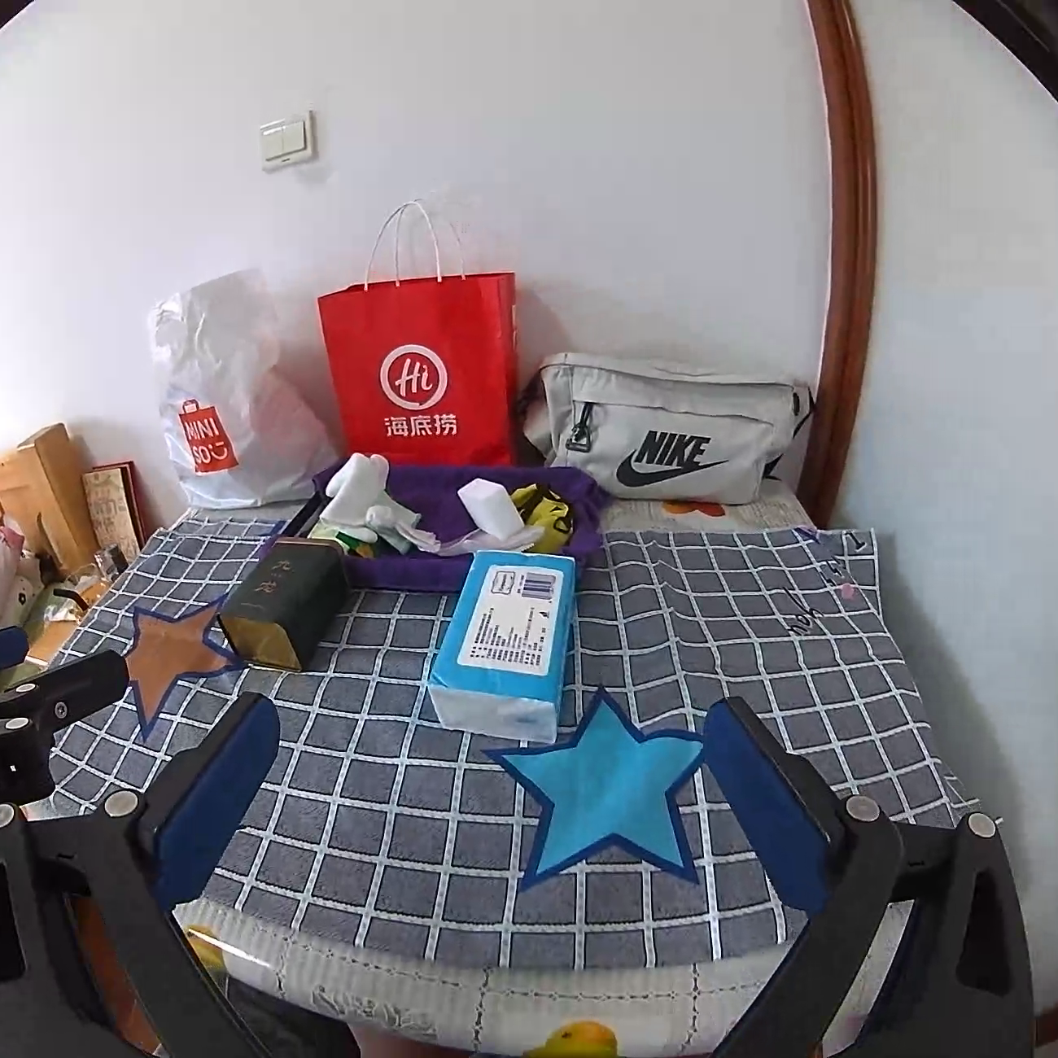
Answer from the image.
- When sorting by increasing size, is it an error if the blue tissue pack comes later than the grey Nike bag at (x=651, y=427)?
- yes
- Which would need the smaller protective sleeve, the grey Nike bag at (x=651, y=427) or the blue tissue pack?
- the blue tissue pack
